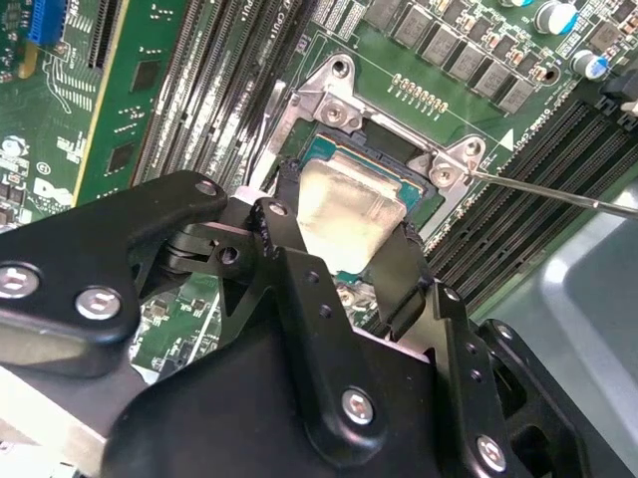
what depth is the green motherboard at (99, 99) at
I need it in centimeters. 10.4 centimetres.
